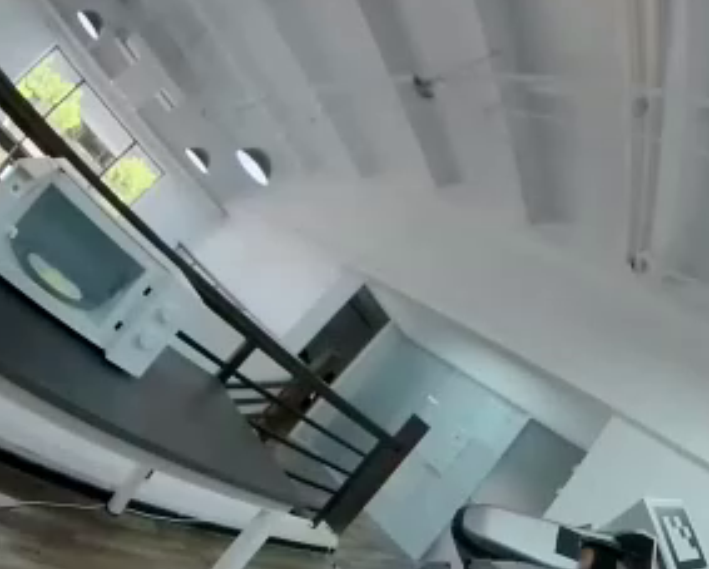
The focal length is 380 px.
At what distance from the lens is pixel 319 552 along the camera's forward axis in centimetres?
253.2

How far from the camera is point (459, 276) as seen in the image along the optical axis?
3.631 m

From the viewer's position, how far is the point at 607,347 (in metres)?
2.456

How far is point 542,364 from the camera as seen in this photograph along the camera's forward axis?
103.44 inches

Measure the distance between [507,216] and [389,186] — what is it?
6.026 feet

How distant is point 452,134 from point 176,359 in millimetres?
3427

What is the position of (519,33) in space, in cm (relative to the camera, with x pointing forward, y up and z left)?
(250.8, 191.7, -108.5)

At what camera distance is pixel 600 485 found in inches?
75.32

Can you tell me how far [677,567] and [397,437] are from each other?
298.5cm

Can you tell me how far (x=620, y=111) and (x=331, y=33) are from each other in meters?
2.962

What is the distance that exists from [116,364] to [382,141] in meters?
4.287

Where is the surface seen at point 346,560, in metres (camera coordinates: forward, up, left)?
(2.651, -2.232, 0.173)

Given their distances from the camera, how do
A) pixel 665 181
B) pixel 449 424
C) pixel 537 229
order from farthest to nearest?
1. pixel 449 424
2. pixel 537 229
3. pixel 665 181

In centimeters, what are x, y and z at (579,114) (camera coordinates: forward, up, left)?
(251.4, 137.1, -158.8)

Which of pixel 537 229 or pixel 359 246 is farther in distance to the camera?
pixel 359 246

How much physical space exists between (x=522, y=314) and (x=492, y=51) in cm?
212.7

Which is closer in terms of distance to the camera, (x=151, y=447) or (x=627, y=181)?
(x=151, y=447)

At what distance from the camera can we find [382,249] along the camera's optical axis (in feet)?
14.535

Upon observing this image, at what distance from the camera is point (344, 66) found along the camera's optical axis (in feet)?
13.609

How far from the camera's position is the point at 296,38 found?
4.294m

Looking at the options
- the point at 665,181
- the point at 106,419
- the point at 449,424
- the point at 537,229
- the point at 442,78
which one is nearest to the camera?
the point at 106,419

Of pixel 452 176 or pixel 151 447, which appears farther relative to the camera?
pixel 452 176

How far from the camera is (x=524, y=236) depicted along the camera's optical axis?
11.812ft
